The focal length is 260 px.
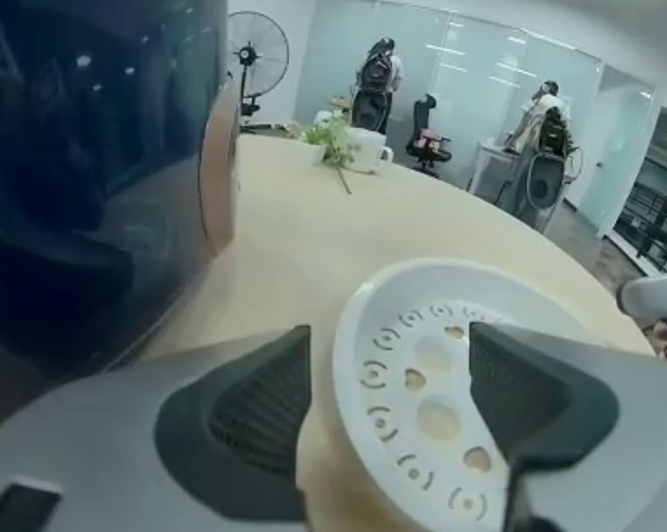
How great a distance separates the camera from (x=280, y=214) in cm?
33.6

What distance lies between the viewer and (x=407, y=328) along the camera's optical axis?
204 millimetres

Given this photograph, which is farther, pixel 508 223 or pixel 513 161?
pixel 513 161

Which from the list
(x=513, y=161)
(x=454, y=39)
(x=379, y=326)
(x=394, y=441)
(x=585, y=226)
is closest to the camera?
(x=394, y=441)

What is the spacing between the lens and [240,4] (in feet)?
7.316

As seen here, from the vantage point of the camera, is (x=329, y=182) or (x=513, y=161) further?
(x=513, y=161)

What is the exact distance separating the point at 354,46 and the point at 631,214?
17.625ft

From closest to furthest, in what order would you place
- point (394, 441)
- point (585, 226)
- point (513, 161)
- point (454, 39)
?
1. point (394, 441)
2. point (513, 161)
3. point (454, 39)
4. point (585, 226)

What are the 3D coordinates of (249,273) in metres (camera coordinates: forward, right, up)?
(0.240, -0.074, -0.008)

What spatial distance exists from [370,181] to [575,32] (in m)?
4.015

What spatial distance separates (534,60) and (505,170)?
5.131ft

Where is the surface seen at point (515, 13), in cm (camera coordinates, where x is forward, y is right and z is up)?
(179.3, 221.2, 309.5)

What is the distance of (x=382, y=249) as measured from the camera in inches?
12.13

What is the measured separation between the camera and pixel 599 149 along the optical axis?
8.139 feet

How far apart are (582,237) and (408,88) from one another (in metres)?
3.125

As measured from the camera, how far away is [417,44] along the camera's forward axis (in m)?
2.582

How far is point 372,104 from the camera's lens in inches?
82.90

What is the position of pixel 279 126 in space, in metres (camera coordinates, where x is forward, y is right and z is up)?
(3.949, -0.968, 2.227)

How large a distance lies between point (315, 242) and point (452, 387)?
0.197 meters

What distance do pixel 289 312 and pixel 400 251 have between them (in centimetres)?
15.9

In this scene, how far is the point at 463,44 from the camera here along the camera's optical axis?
2.327m

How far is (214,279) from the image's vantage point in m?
0.226
